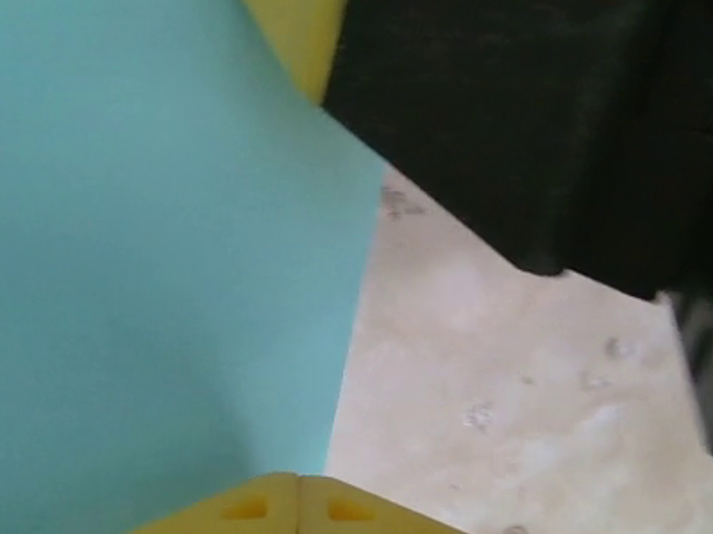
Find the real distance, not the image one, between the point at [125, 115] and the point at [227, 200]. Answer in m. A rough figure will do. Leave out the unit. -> 0.02
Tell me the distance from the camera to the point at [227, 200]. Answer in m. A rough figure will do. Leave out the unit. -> 0.12
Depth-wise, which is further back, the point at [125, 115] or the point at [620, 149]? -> point at [125, 115]
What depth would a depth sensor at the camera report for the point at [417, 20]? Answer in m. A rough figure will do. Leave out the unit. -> 0.08
